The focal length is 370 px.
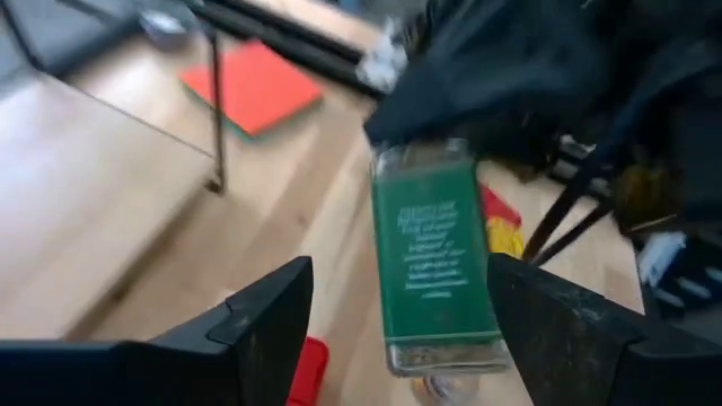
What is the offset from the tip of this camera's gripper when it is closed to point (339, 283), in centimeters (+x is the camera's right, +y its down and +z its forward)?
(-3.4, 5.7, 24.8)

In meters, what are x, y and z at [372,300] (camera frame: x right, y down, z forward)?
(0.009, 0.093, 0.357)

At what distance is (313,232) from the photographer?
0.381m

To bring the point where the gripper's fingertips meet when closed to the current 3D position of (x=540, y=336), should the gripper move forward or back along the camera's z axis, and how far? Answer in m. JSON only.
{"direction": "back", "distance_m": 0.032}

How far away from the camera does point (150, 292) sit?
30.9 centimetres

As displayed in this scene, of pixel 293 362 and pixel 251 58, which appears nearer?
pixel 293 362

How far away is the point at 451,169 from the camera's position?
0.144m

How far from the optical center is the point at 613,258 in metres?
0.473

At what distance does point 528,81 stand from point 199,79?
423mm

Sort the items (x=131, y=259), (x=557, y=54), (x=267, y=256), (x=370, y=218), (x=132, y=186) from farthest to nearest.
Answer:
(x=370, y=218), (x=267, y=256), (x=132, y=186), (x=131, y=259), (x=557, y=54)

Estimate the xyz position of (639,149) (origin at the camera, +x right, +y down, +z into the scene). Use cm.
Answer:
(11.6, -2.4, 15.2)

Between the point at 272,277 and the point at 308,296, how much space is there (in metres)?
0.015

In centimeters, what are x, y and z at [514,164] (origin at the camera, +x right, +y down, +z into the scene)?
(8.1, -2.2, 19.5)

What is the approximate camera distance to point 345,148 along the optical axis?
0.459 m

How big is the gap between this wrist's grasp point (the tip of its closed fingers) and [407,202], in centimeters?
4.1

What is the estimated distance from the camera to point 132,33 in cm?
46.8

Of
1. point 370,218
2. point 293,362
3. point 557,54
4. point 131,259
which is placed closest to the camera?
point 293,362

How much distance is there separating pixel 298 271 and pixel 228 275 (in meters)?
0.272

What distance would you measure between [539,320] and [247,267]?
0.305 m

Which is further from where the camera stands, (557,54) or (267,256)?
(267,256)

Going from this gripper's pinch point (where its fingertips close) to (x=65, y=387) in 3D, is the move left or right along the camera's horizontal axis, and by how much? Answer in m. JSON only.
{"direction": "left", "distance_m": 0.039}

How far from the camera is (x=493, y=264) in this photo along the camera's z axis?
0.101 metres

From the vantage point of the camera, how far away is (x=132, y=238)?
287mm

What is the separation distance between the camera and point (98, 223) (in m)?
0.286

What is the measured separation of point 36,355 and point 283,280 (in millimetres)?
51

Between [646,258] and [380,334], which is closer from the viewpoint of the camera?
[380,334]

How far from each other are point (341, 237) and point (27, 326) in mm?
251
